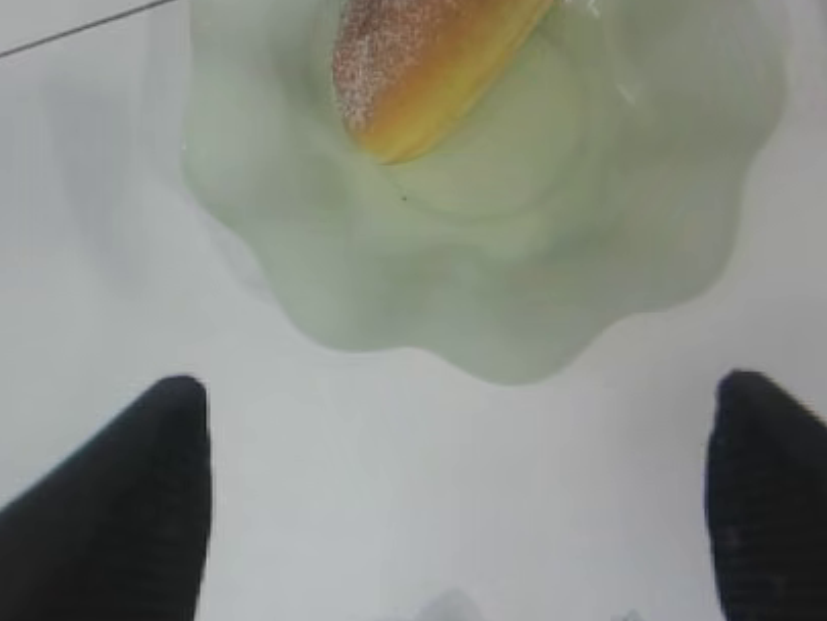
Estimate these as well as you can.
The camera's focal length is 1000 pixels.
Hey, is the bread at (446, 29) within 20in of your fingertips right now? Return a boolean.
true
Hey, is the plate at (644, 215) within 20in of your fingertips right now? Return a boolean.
true
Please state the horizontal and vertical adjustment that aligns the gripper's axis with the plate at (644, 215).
right: 2.9in, down: 3.1in
